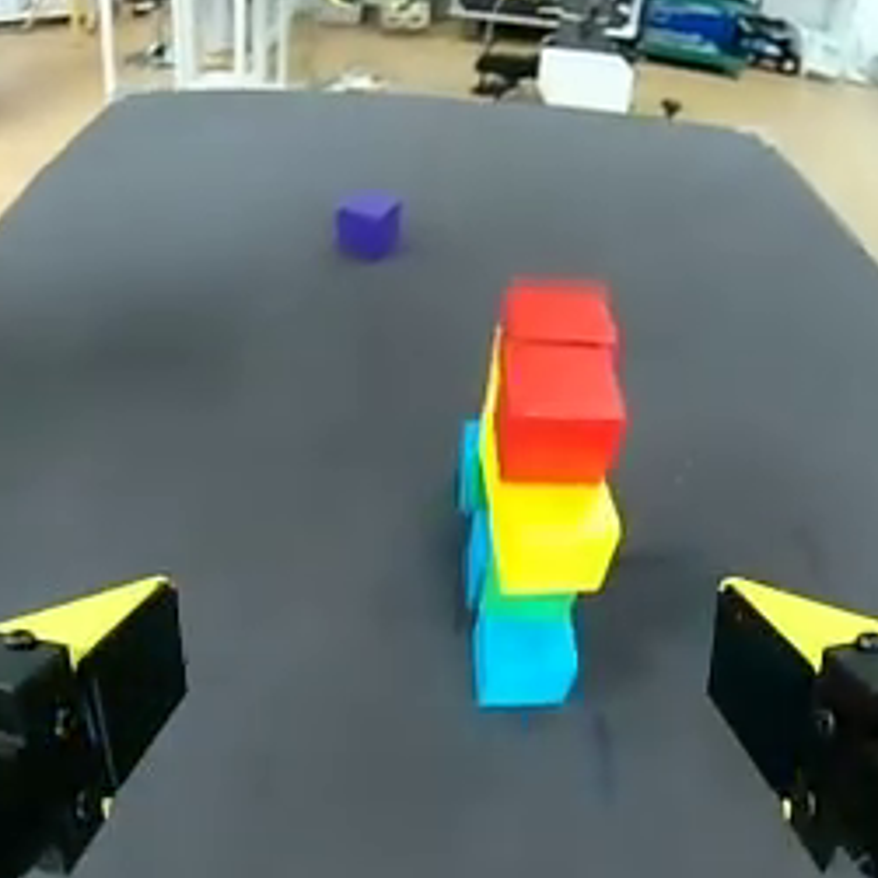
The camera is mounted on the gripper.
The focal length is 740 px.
If the purple cube at [369, 218] and the red cube at [564, 418] swapped places, which way would the red cube at [564, 418] have to move across the image, left or right?
(A) left (B) right
A

Does the purple cube at [369, 218] miss out on being the less distant of it and the red cube at [564, 418] from the lens?
(A) yes (B) no
A

Switching this landscape shot to portrait by rotating it 90 degrees to the right, is the red cube at [564, 418] below or above the purple cube at [369, 218]?
(A) above (B) below
B

